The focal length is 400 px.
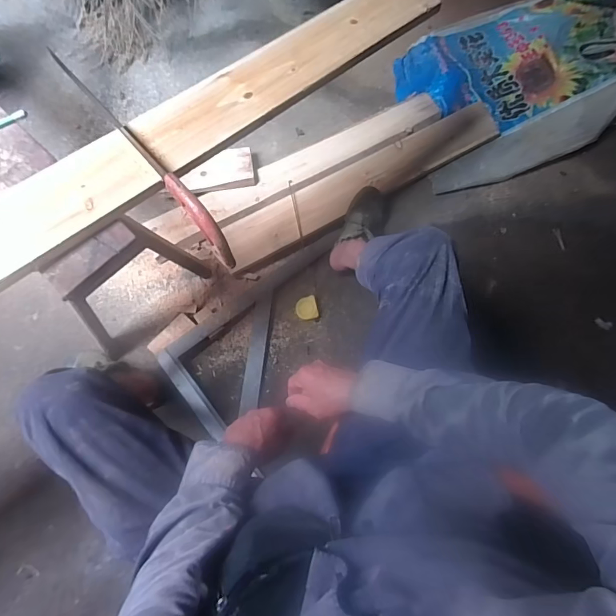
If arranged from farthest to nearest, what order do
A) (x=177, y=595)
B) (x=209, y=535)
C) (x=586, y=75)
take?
(x=586, y=75) → (x=209, y=535) → (x=177, y=595)

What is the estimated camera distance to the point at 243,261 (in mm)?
1076

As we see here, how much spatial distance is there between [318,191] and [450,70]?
23.87 inches

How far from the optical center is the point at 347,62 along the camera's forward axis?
2.378 ft

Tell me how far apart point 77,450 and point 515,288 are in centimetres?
116.0

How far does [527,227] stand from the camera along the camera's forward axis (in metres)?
1.164

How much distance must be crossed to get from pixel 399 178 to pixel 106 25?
3.390ft

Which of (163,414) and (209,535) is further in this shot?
(163,414)

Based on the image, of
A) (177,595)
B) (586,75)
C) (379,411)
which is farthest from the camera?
(586,75)

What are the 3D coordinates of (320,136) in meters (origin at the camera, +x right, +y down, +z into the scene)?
(0.037, -0.520, 1.226)

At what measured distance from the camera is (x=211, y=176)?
113.7cm

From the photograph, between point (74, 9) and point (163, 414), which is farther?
point (74, 9)

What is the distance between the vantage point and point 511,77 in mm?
1234

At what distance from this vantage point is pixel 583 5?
130.1 cm

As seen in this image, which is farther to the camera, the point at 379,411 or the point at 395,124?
the point at 395,124

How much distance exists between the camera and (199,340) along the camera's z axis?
1006 mm

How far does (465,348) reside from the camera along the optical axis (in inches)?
21.92

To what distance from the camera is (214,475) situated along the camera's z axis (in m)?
0.482

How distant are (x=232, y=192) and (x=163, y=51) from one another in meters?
0.595

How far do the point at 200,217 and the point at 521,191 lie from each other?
3.293 feet

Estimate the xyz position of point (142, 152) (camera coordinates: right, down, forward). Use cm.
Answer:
(-25.5, -23.9, 62.2)

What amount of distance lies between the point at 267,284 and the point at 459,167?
0.664 meters

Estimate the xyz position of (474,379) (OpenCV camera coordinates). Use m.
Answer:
(0.205, 0.088, 0.497)
